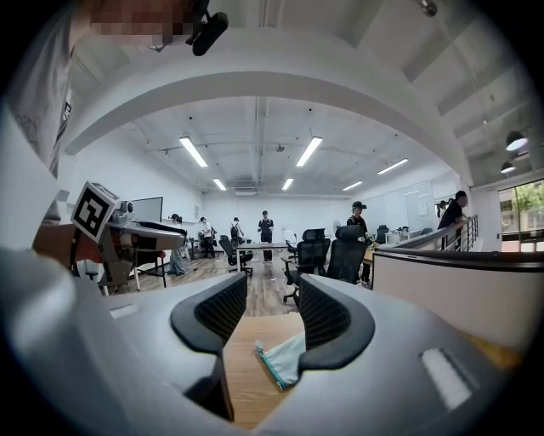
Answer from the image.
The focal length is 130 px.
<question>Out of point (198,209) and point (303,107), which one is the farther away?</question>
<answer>point (198,209)</answer>
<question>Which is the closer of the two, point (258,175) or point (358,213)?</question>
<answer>point (358,213)</answer>
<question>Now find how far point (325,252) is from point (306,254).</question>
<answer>1.0 ft</answer>
